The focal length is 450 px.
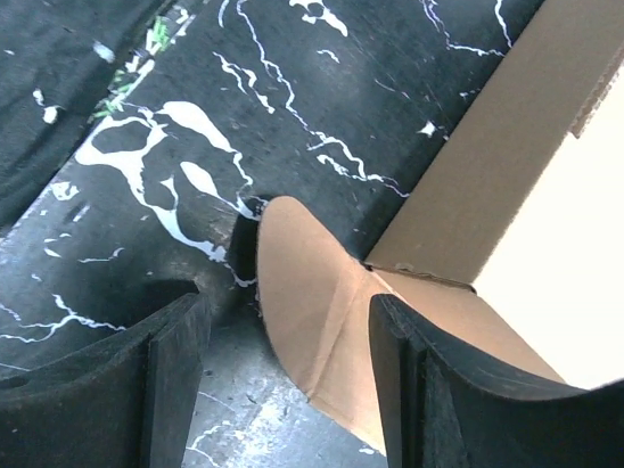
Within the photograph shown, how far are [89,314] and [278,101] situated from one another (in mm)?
99

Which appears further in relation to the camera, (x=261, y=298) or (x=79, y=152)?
(x=261, y=298)

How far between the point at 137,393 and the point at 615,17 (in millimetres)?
196

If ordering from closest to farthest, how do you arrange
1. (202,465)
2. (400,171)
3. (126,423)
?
(126,423)
(202,465)
(400,171)

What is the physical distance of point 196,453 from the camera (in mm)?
160

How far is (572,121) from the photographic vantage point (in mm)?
143

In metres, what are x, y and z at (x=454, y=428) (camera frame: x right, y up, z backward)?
(0.024, -0.032, -0.072)

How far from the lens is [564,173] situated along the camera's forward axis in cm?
14.1

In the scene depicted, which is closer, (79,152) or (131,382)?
(131,382)

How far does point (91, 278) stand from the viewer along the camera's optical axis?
14.4 centimetres

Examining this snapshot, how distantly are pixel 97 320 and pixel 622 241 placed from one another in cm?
18.0

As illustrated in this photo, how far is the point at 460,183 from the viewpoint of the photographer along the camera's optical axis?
16.7 centimetres

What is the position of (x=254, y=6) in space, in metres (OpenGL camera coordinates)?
(-0.020, 0.081, -0.161)

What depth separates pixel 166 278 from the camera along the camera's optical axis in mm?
153

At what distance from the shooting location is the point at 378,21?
0.182 meters

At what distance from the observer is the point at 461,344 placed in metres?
0.098

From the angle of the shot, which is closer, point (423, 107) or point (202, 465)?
point (202, 465)

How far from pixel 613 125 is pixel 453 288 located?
3.06 inches

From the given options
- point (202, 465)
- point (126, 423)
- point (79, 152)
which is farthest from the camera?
point (202, 465)

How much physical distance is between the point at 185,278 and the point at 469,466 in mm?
115

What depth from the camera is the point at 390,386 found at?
0.115 m

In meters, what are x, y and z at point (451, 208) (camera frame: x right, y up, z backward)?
(0.050, 0.009, -0.161)

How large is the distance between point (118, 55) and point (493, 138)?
135mm
